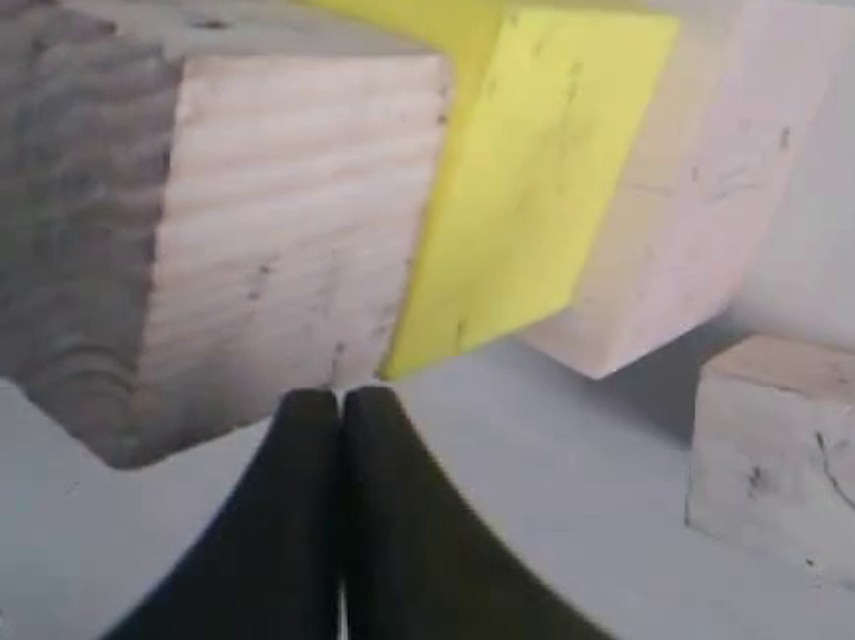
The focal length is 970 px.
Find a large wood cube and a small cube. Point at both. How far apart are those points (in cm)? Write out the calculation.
Large wood cube: at (180, 168), depth ≈ 10.1 cm
Small cube: at (802, 425), depth ≈ 20.5 cm
Offset across the image ≈ 12.5 cm
Depth offset = 20.5 − 10.1 = 10.4 cm
Distance = √(offset across the image² + depth offset²) = √(12.5² + 10.4²) = 16.3 cm
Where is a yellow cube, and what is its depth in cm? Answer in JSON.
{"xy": [557, 60], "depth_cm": 14.3}
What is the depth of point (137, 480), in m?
0.431
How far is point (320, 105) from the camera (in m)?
0.113
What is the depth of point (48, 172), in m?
0.113
